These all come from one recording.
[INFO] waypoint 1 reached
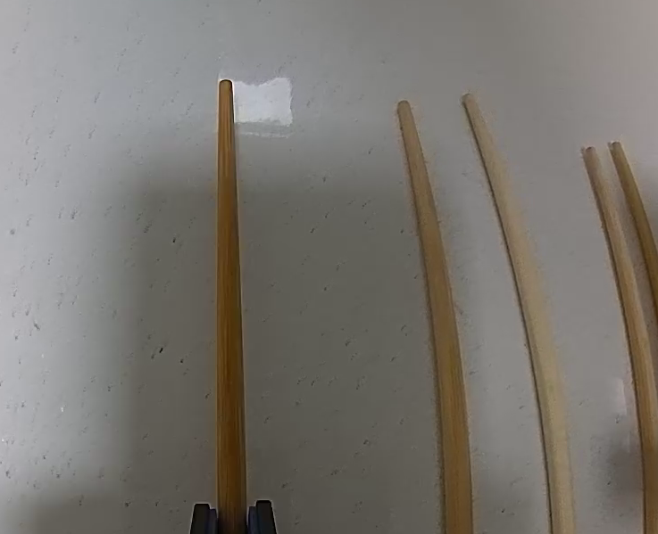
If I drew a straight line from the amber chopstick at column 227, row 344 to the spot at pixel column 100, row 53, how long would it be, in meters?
Straight line: 0.116 m.
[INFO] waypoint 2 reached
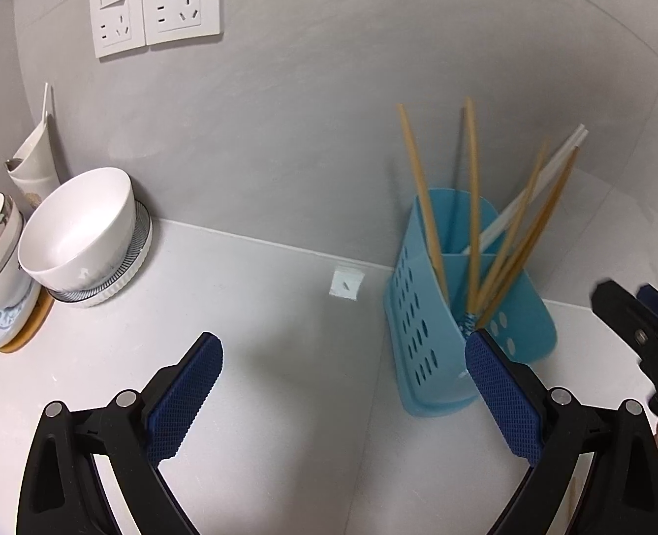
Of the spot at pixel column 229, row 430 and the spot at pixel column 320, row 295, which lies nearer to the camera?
Looks like the spot at pixel column 229, row 430.
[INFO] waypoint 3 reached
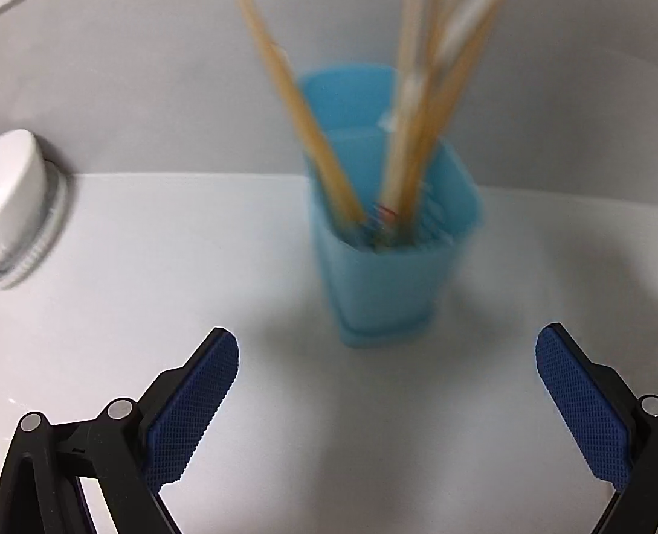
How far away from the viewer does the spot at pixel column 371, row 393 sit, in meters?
0.256 m or so.
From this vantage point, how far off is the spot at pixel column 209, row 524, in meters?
I'd estimate 0.209 m.
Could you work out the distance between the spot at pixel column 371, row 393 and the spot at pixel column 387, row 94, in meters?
About 0.216 m, straight-line.
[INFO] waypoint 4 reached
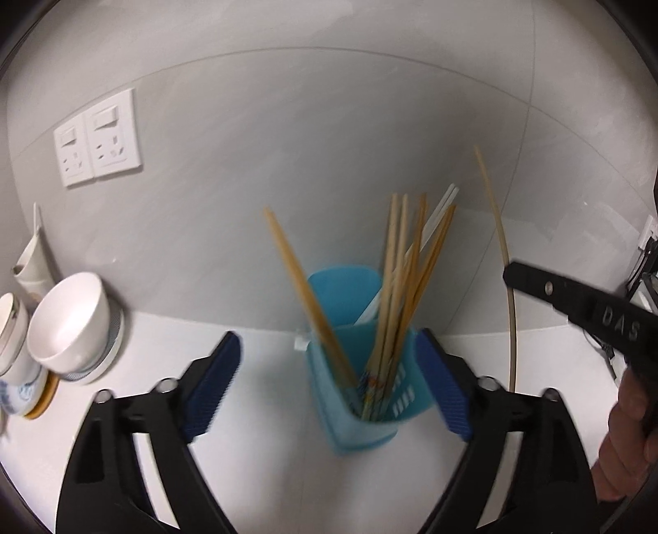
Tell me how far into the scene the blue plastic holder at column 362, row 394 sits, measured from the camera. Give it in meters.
Its depth is about 0.202 m.
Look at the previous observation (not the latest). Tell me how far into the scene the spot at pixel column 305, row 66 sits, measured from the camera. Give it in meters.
The spot at pixel column 305, row 66 sits about 0.242 m away.
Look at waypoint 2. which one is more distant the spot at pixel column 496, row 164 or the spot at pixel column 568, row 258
The spot at pixel column 568, row 258 is deeper.
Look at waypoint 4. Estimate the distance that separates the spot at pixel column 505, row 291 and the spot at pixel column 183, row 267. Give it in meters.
Just about 0.421 m.
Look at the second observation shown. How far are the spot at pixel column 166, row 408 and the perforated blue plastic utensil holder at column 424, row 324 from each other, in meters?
About 0.180 m apart.
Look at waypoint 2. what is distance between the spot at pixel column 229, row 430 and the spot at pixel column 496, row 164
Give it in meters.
Best guess: 0.322 m.
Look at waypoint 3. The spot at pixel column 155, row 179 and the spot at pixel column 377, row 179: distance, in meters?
About 0.265 m apart.
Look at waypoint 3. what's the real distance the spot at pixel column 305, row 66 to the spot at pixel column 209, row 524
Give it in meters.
It comes to 0.338 m.
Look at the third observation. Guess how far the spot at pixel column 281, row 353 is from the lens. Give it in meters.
The camera is 0.275 m from the spot at pixel column 281, row 353.
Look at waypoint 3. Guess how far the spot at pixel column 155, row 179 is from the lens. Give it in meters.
Somewhere near 0.367 m.
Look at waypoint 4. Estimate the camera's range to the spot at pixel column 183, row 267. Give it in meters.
The spot at pixel column 183, row 267 sits about 0.270 m away.
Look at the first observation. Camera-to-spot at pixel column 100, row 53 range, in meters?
The spot at pixel column 100, row 53 sits about 0.175 m away.
